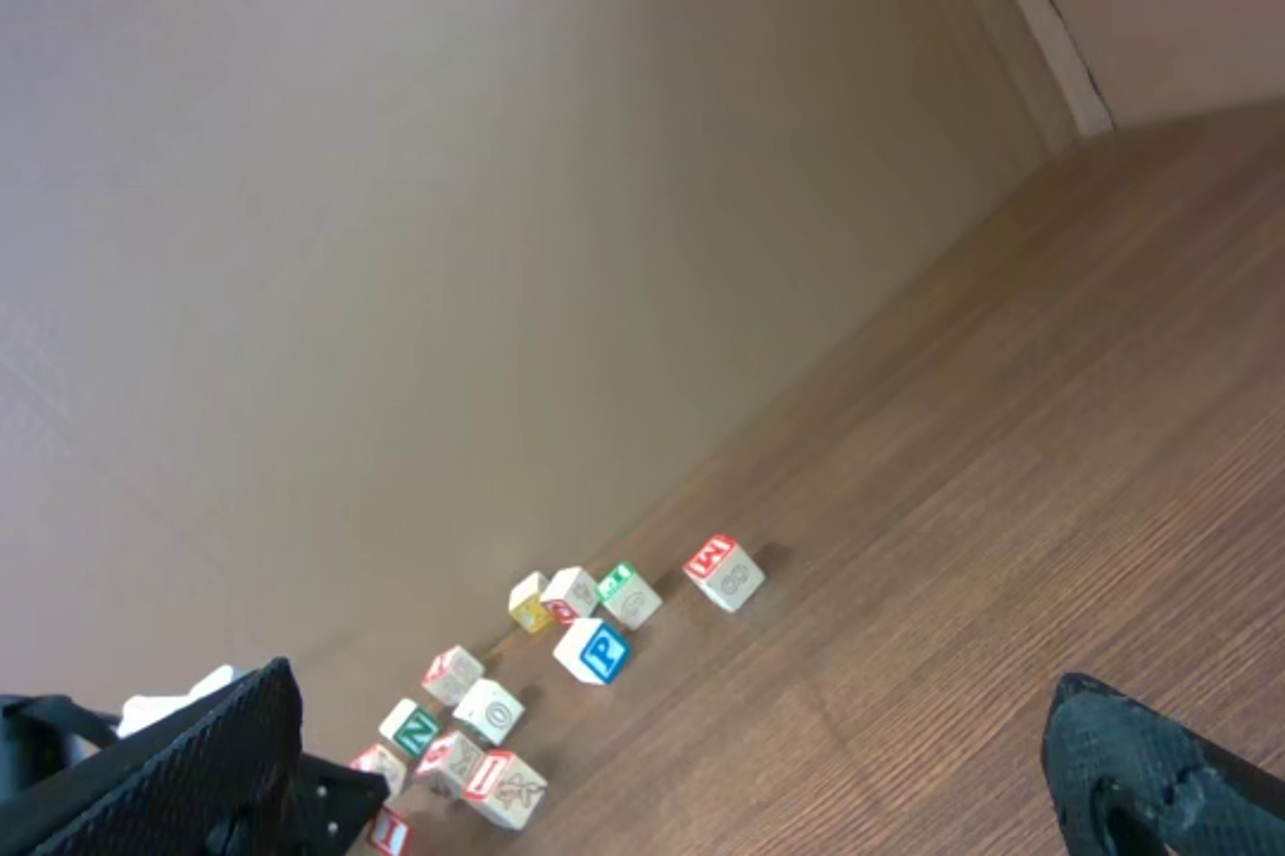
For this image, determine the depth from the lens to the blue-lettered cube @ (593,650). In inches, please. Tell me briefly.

The camera is 19.2 in from the blue-lettered cube @ (593,650).

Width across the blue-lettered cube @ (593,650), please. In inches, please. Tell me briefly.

Probably around 1.6 in.

